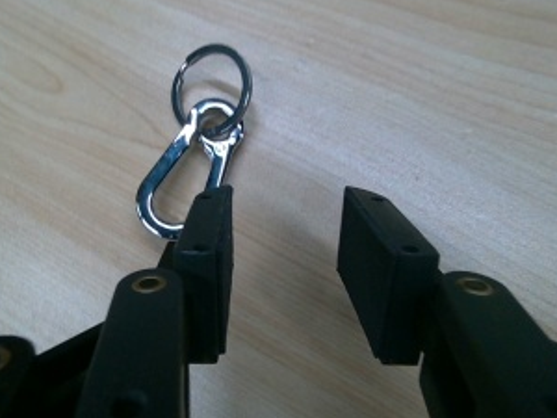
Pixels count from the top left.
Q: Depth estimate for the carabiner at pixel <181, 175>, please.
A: About 5 inches
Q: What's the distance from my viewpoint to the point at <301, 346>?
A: About 5 inches
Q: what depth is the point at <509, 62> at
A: About 5 inches
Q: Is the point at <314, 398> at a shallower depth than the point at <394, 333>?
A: No
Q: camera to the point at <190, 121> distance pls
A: About 5 inches
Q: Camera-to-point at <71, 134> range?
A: About 5 inches
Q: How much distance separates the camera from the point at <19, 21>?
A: About 6 inches
